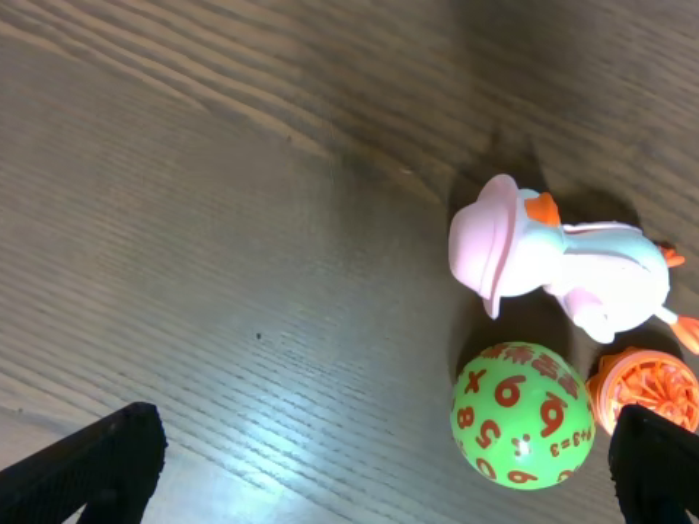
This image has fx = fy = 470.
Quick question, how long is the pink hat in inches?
2.2 inches

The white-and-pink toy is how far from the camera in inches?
8.5 inches

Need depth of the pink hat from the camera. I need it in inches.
8.5 inches

